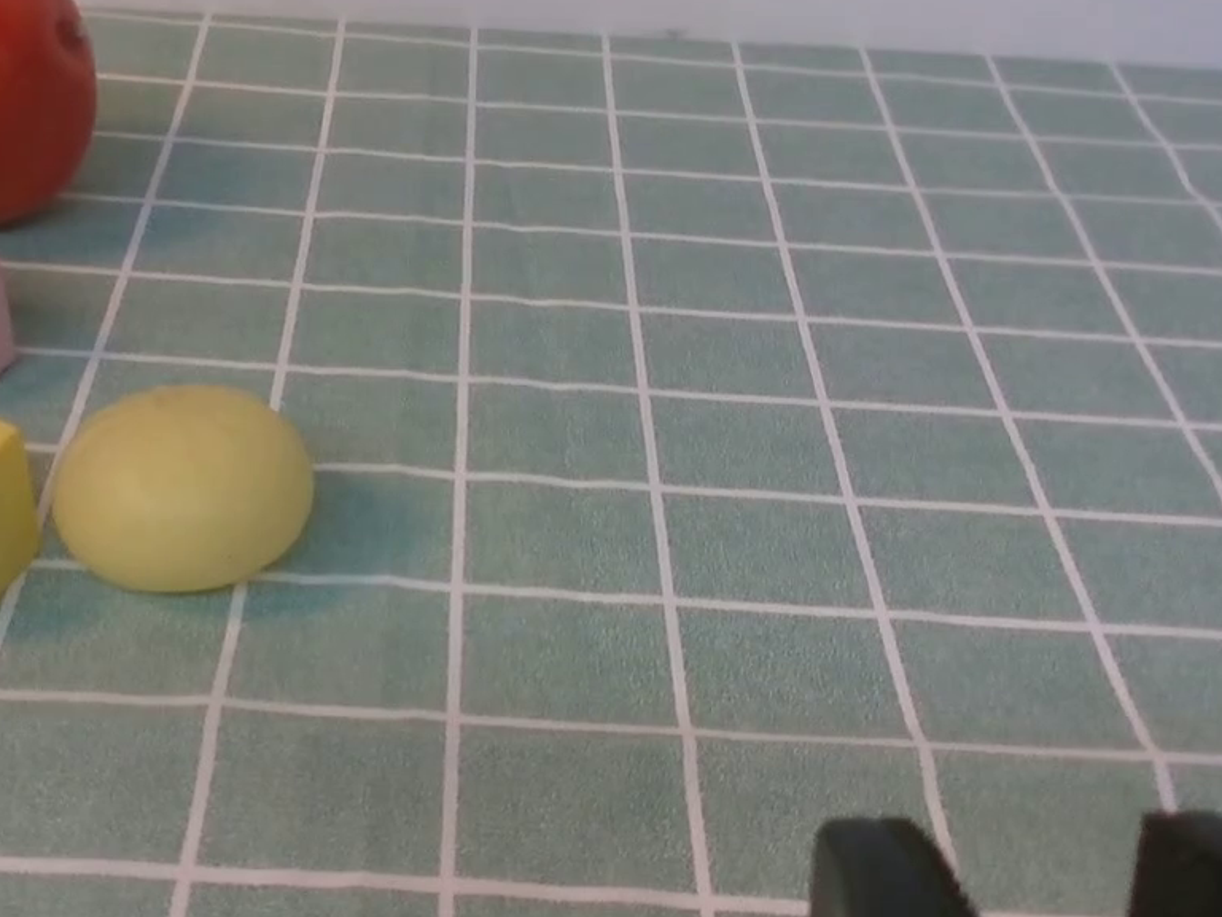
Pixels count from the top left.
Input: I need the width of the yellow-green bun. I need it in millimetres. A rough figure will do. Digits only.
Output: 55
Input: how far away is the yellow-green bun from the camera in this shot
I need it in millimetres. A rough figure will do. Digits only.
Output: 298
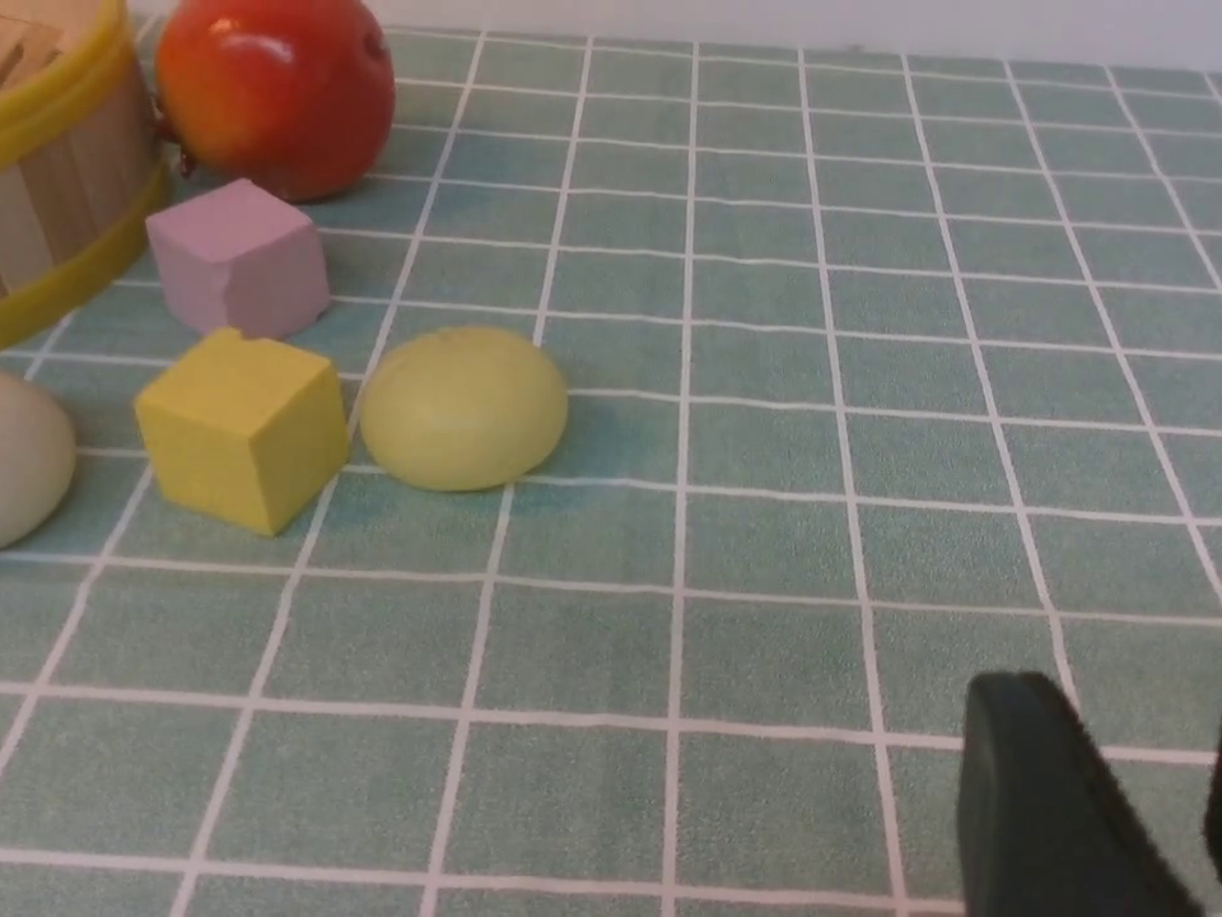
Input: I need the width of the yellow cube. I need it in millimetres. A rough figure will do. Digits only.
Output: 54
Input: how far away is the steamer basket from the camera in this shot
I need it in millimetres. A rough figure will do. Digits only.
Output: 329
